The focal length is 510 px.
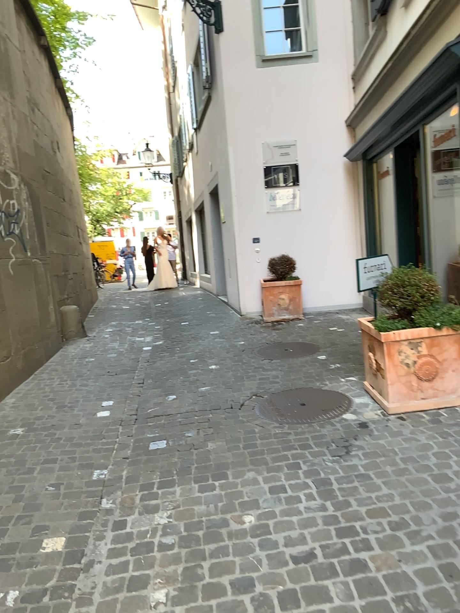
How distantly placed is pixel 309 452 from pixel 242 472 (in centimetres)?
42

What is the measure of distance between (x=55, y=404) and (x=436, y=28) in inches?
167

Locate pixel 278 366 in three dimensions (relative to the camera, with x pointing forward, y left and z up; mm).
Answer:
(4816, -442, -581)

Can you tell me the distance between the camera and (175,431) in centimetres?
353

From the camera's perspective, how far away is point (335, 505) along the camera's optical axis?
2.43 m

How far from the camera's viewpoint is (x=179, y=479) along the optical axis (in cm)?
284

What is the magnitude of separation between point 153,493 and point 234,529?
0.58m

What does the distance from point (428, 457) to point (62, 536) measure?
1917 millimetres

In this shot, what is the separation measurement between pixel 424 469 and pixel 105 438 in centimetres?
203

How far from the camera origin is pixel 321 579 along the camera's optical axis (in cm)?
196

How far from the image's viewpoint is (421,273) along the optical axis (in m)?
3.54

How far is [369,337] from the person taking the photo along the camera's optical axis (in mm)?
3535

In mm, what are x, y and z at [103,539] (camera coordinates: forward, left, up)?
(2371, 593, -1086)

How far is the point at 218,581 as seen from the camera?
202 centimetres

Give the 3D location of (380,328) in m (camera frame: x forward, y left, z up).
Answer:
(3.43, -1.01, -0.16)

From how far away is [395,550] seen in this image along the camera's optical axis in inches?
81.3

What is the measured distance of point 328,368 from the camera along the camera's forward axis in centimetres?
456

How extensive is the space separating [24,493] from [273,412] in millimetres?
1705
